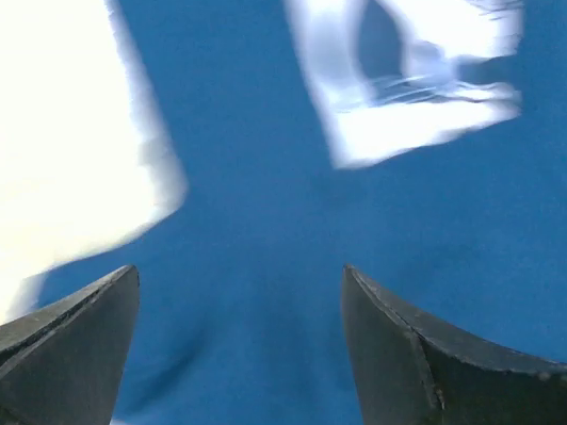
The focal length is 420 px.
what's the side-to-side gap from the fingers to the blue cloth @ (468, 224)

15 cm to the right

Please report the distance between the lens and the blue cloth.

28 cm

